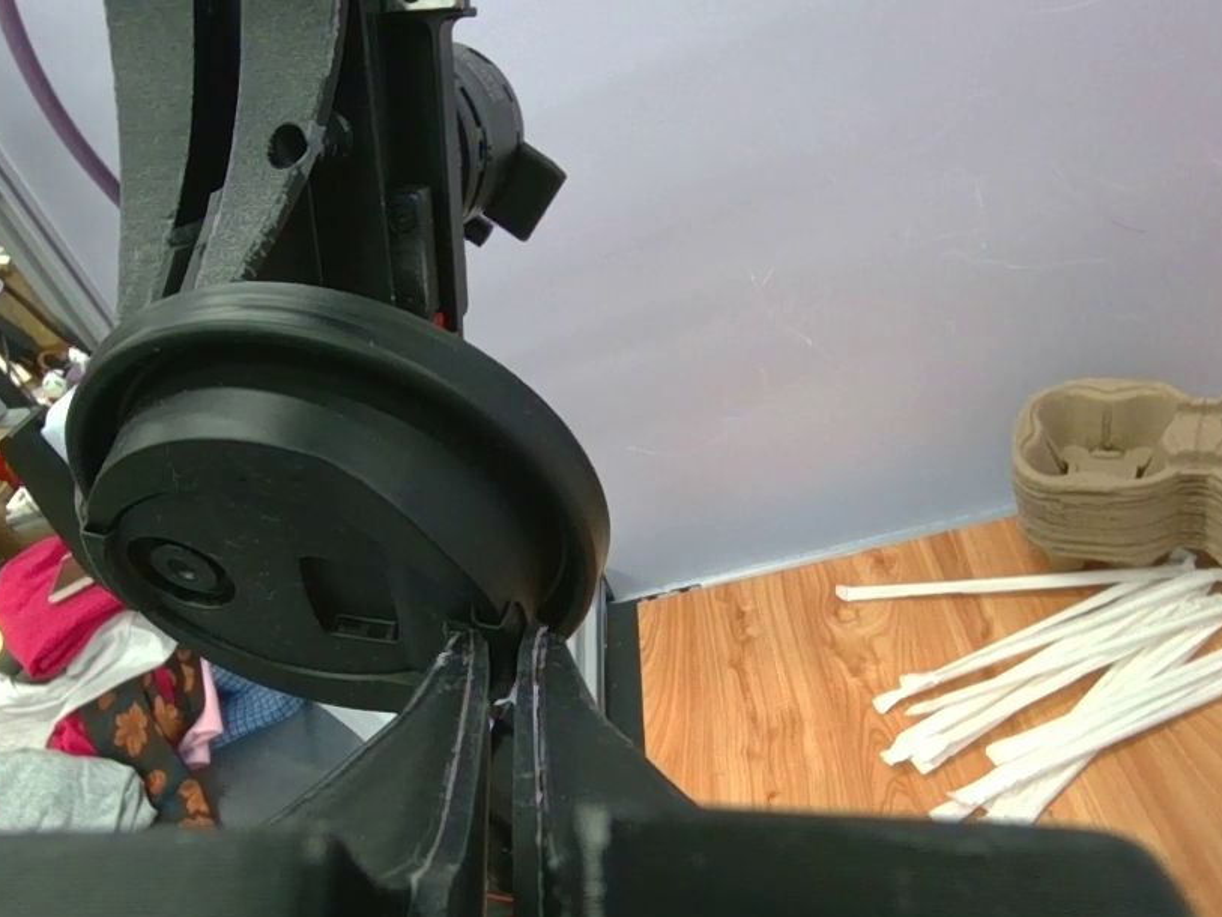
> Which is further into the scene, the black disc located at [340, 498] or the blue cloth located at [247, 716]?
the blue cloth
